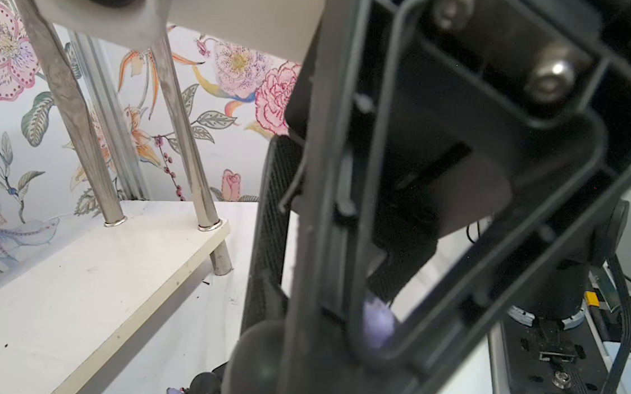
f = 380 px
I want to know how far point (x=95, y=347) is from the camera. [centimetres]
29.9

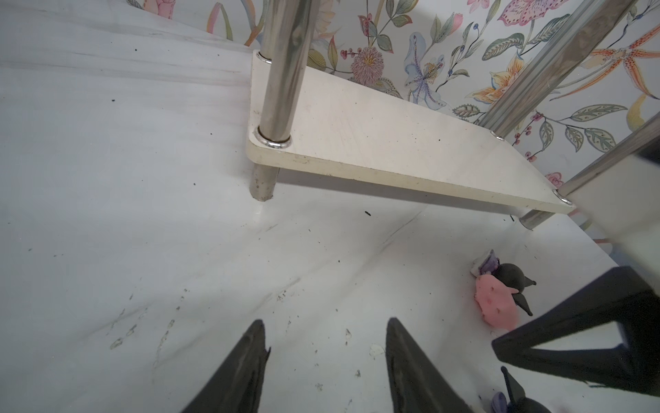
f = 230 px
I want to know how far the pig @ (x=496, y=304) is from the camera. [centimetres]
22.4

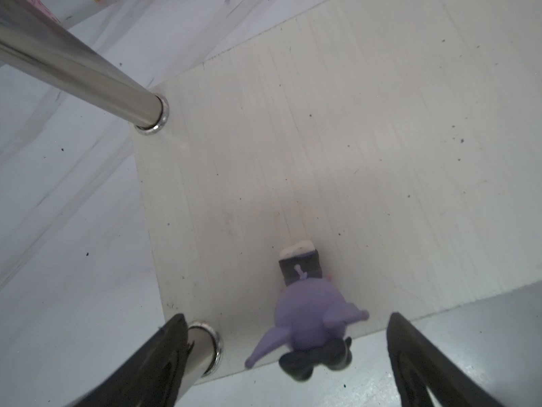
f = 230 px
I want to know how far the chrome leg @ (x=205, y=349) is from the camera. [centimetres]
13.8

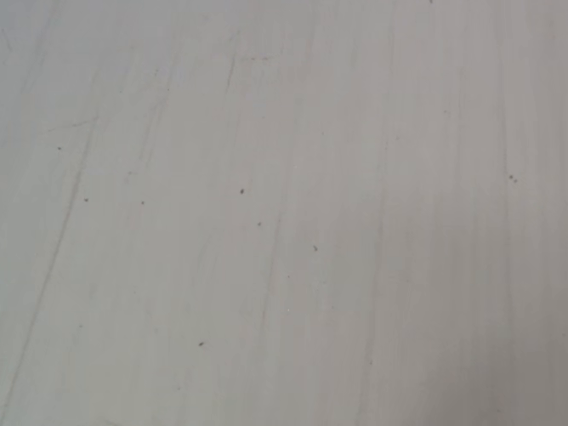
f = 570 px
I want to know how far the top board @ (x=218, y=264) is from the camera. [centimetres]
14.4

